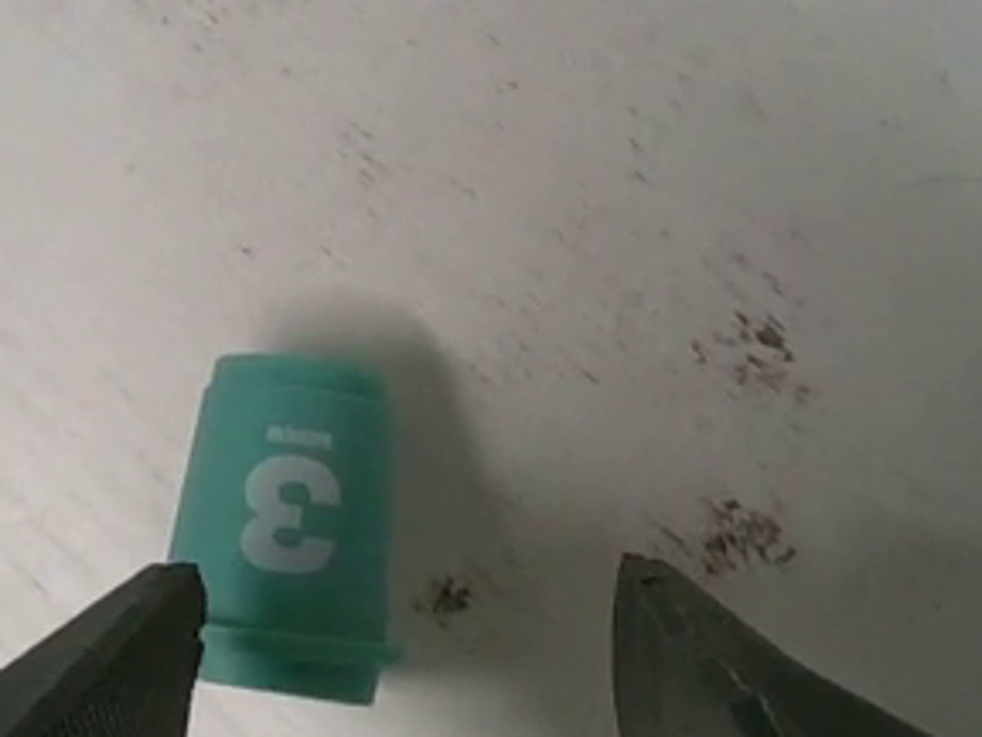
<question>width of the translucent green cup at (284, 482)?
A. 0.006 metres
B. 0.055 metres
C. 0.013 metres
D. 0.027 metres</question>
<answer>D</answer>
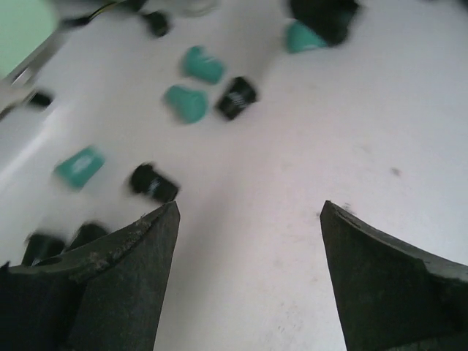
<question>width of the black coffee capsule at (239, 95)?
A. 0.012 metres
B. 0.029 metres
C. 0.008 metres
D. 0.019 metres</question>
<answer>B</answer>
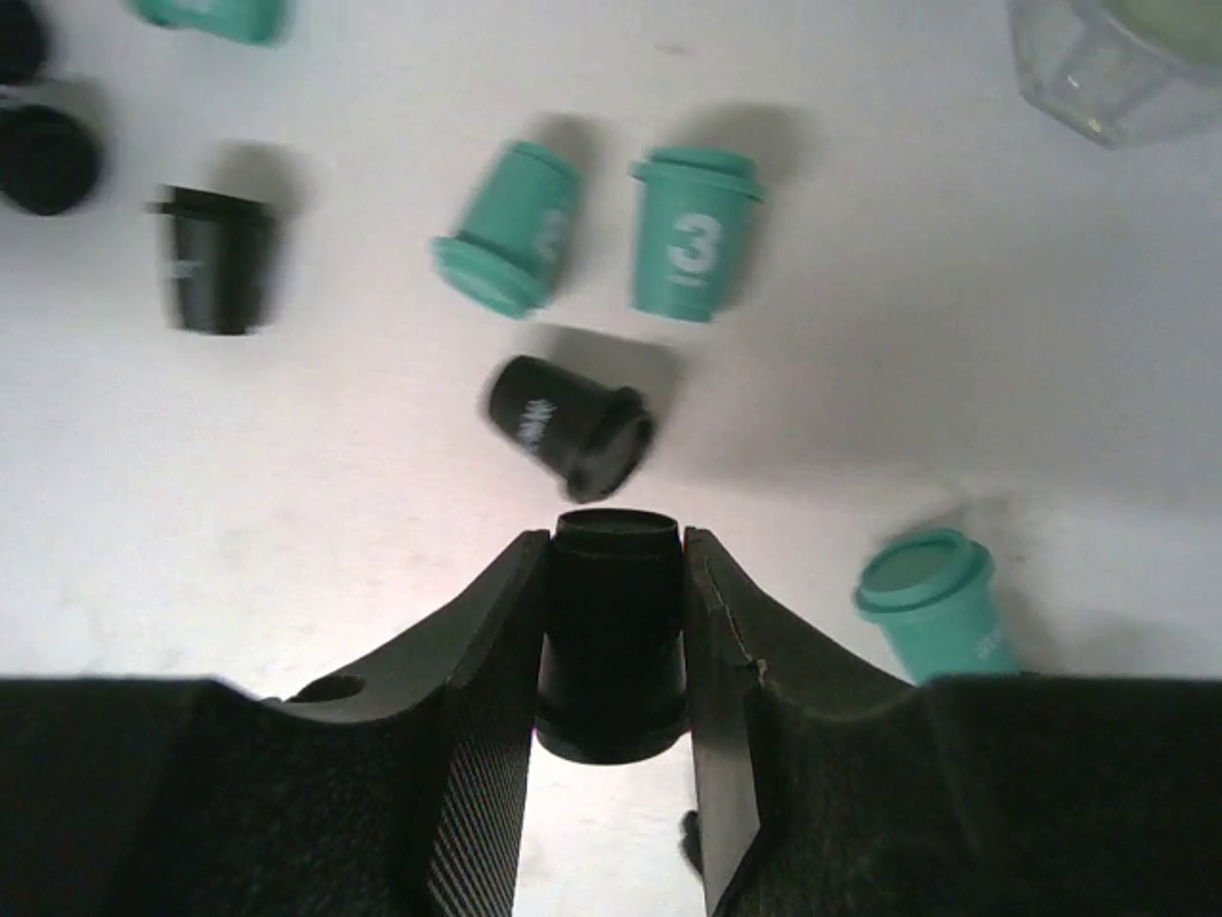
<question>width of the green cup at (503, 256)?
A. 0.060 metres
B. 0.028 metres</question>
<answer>B</answer>
